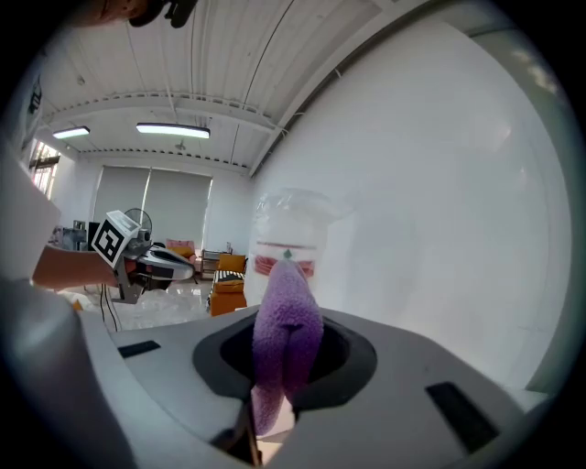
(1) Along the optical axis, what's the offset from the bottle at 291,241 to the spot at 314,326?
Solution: About -33.0 cm.
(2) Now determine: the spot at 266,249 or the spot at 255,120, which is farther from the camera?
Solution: The spot at 255,120 is further away.
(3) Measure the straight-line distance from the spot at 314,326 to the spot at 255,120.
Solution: My estimate is 235.5 cm.
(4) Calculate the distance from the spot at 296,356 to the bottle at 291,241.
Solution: Around 33.6 cm, point to point.
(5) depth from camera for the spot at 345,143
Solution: Depth: 78.4 cm.
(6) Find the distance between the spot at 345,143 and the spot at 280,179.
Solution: Just about 110.9 cm.
